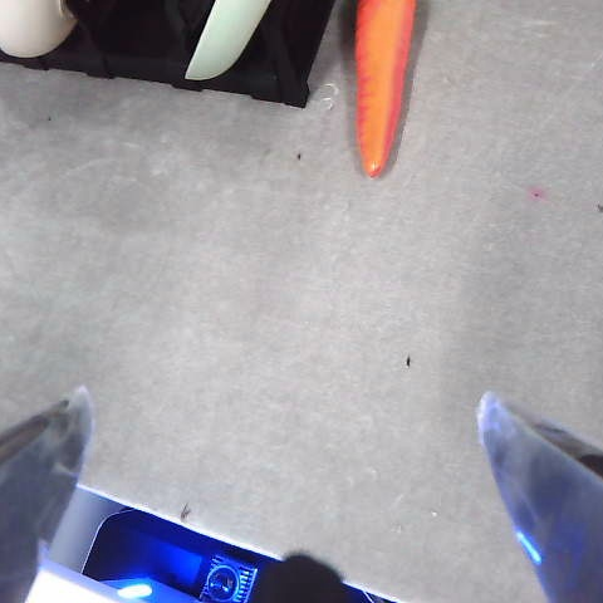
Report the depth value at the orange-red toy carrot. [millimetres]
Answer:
about 377 millimeters
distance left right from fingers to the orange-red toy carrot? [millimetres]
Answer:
right 64 millimeters
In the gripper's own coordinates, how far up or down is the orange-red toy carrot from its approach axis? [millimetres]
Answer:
up 106 millimeters
